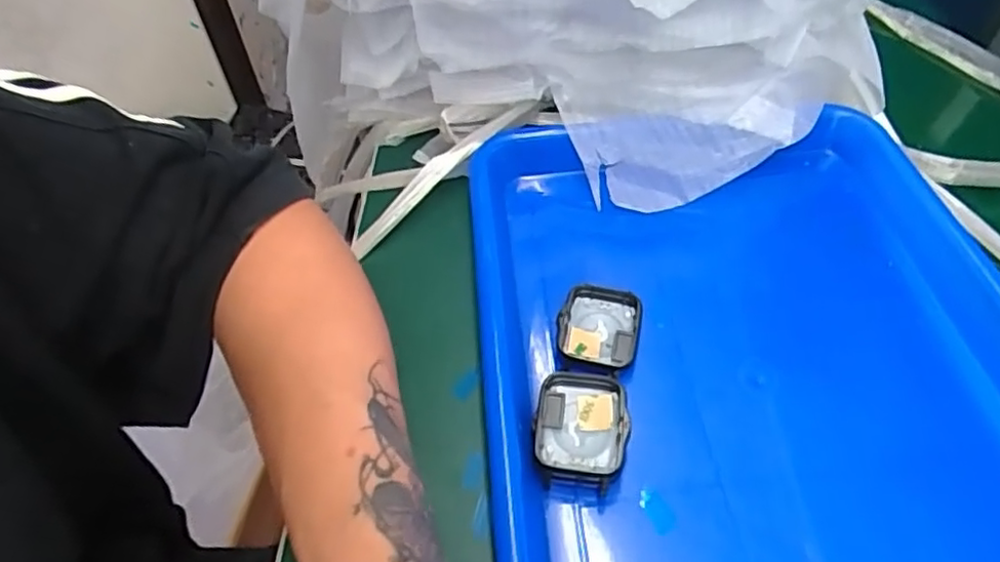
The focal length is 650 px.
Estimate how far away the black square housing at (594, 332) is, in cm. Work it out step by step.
Opposite edges: (599, 286), (599, 366)
Physical size ≈ 3.9 cm
Apparent size = 366 − 286 = 80 px
Distance = focal length × physical size / apparent size = 650 × 3.9 / 80 = 31.7 cm
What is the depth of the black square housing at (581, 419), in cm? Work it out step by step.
Opposite edges: (581, 372), (581, 478)
Physical size ≈ 4.5 cm
Apparent size = 478 − 372 = 106 px
Distance = focal length × physical size / apparent size = 650 × 4.5 / 106 = 27.6 cm
